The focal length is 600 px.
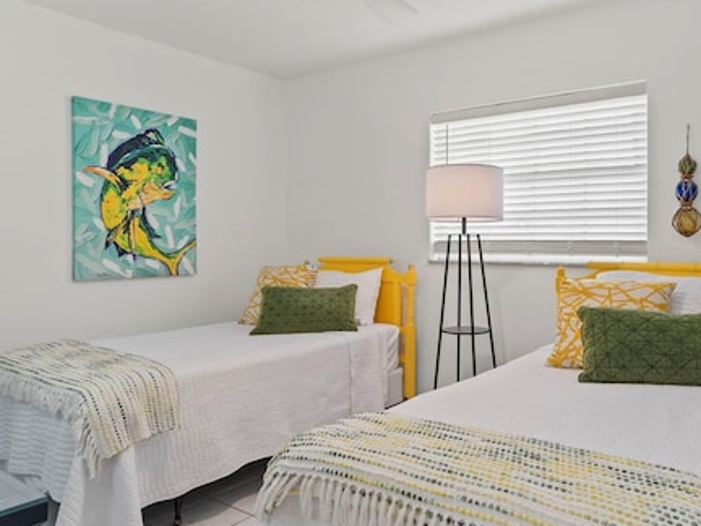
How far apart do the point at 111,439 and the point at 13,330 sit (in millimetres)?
1434

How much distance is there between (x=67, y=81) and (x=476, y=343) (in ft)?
9.14

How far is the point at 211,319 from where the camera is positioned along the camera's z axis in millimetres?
4269

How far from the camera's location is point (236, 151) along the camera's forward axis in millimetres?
4408

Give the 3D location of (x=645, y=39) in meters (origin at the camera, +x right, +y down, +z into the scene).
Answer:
(1.51, -1.14, 2.92)

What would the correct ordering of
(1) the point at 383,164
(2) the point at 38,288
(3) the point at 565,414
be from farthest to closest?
1. (1) the point at 383,164
2. (2) the point at 38,288
3. (3) the point at 565,414

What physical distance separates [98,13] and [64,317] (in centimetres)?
170

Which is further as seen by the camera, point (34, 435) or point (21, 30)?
point (21, 30)

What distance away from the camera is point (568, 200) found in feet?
10.7

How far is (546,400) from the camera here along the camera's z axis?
6.21ft

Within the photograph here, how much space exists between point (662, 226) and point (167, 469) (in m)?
2.53

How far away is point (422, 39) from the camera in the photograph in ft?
12.1

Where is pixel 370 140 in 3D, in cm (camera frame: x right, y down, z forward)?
(15, -85, 416)

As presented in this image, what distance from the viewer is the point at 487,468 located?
1316 millimetres

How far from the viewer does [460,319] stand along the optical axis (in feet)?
11.9

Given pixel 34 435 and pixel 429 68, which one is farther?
pixel 429 68

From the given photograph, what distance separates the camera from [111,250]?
372cm

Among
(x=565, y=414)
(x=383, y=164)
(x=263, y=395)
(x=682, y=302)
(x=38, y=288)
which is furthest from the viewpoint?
(x=383, y=164)

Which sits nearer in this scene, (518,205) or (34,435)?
(34,435)

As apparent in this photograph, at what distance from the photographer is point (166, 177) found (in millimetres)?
3972

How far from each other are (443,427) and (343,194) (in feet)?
9.51

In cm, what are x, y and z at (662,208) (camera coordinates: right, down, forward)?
(157, -27, 289)

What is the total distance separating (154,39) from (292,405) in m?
2.43
